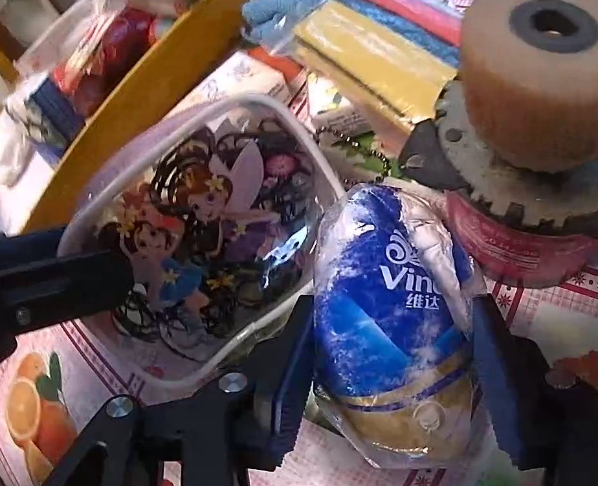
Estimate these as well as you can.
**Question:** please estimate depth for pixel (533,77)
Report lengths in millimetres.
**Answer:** 45 millimetres.

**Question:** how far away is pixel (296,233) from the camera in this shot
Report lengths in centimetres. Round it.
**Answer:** That's 14 centimetres.

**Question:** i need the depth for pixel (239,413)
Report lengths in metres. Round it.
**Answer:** 0.08 metres.

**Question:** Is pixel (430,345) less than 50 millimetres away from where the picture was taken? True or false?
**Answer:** false

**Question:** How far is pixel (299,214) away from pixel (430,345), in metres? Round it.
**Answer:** The distance is about 0.06 metres.

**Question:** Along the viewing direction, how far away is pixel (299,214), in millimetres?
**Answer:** I'd say 138 millimetres.

